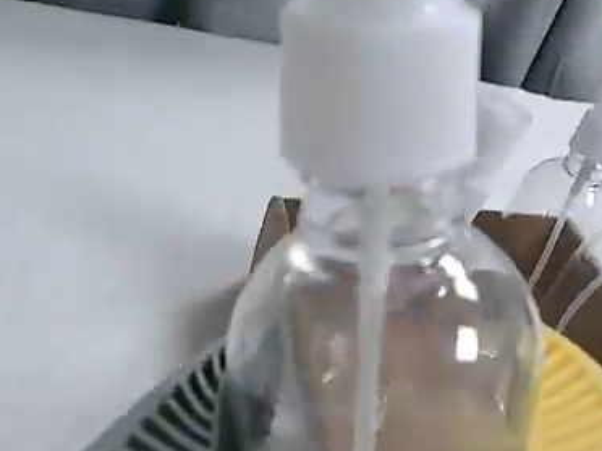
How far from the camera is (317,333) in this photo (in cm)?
8.5

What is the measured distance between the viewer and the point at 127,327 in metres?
0.311

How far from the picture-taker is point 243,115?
43.4 centimetres

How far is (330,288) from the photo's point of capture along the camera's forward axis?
84 millimetres

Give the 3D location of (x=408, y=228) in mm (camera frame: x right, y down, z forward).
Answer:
(12, 0, 81)

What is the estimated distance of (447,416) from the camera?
83 mm

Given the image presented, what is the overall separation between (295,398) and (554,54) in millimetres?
588

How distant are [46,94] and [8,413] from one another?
0.197m

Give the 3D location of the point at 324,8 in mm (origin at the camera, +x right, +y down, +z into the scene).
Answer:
(2, -21, 71)

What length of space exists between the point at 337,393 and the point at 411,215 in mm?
22

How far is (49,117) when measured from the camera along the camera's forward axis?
39.9 cm

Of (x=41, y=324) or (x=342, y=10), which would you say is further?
(x=41, y=324)

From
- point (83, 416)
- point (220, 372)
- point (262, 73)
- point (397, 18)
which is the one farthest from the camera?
point (262, 73)

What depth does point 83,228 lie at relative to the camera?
347 mm

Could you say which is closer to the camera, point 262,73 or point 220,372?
point 220,372

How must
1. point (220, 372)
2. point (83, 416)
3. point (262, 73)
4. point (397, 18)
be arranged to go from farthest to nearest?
point (262, 73) > point (83, 416) > point (220, 372) > point (397, 18)

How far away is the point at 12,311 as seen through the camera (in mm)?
307

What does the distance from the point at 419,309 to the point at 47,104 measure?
14.37 inches

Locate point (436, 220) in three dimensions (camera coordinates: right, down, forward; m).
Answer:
(0.015, -0.001, 0.082)

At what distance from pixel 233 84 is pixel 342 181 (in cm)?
39.1

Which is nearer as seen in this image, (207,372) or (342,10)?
(342,10)

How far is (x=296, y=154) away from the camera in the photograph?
78mm

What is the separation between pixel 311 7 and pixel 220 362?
0.054 meters
